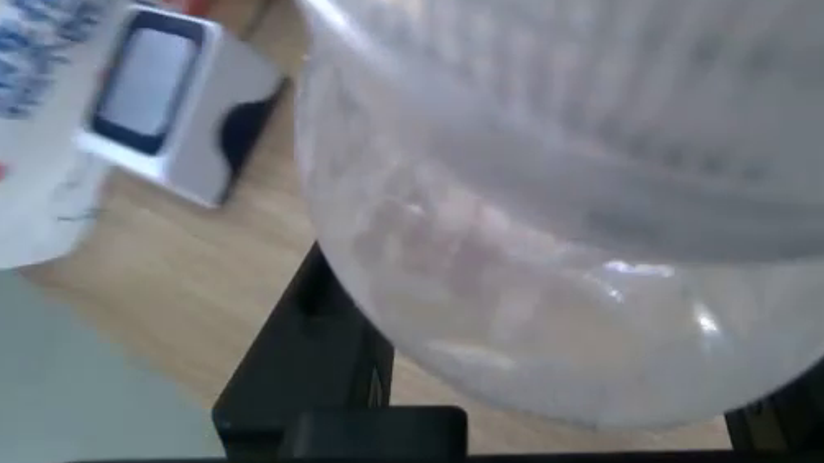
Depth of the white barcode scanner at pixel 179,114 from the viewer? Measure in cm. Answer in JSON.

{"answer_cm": 33.4}

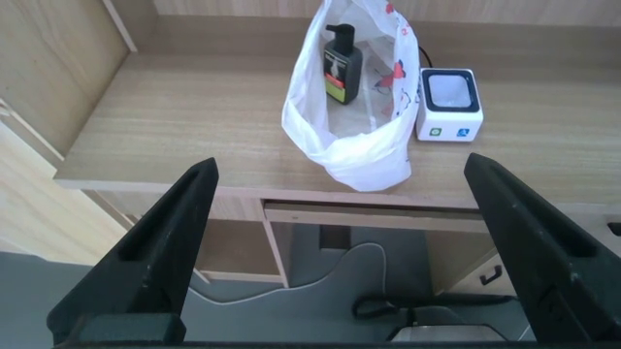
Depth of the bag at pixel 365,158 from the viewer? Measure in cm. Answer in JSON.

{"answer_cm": 42.8}

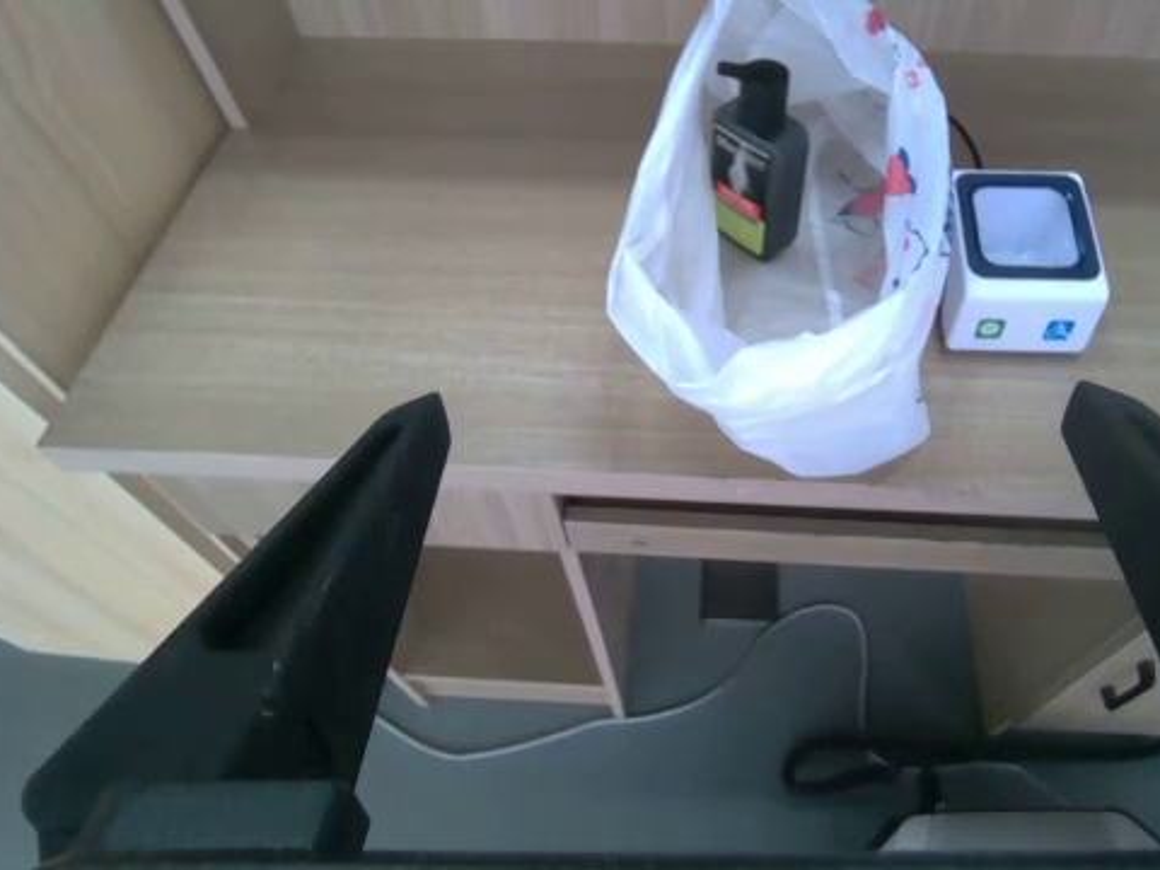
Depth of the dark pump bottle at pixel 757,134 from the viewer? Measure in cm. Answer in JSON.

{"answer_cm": 52.2}

